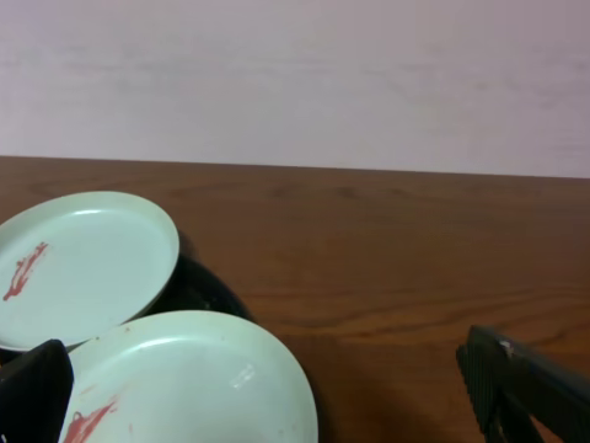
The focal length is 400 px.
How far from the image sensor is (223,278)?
1.227 feet

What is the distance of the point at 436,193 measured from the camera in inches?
22.45

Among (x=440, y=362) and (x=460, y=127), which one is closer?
(x=440, y=362)

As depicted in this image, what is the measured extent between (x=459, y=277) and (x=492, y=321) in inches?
2.35

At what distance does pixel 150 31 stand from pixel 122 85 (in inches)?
3.37

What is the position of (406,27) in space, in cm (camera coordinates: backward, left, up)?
(-52.3, -14.1, 24.8)

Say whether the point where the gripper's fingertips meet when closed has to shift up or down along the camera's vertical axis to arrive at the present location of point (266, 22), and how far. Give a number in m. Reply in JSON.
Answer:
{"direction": "up", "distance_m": 0.290}

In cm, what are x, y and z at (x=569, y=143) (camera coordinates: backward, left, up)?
(-61.7, -39.6, 11.3)

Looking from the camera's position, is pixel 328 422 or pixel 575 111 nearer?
pixel 328 422

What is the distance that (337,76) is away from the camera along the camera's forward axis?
0.55m

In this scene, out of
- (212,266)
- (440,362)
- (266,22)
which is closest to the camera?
(440,362)

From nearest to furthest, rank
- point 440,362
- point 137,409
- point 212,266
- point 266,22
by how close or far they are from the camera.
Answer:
point 137,409, point 440,362, point 212,266, point 266,22

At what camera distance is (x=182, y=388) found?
10.00 inches

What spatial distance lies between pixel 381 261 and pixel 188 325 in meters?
0.22

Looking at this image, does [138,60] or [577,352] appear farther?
[138,60]

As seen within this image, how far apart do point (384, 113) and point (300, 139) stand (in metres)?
0.12

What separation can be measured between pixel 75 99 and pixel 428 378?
56.0 centimetres

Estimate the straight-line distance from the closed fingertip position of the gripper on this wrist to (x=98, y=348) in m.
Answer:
0.22

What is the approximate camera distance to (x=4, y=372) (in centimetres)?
7.1

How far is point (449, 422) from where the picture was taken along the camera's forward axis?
27.0cm

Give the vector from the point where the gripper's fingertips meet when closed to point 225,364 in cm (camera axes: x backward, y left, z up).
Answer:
(-17.3, 3.8, -6.3)

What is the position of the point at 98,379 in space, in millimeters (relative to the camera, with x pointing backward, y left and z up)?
(-253, 131, -105)

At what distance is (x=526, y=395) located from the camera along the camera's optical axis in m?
0.08

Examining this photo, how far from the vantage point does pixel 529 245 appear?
0.47 m

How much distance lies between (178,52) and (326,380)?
449 mm

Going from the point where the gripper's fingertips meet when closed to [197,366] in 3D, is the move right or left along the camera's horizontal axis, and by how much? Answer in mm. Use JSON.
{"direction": "left", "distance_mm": 57}

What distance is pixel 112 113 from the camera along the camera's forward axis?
557 mm
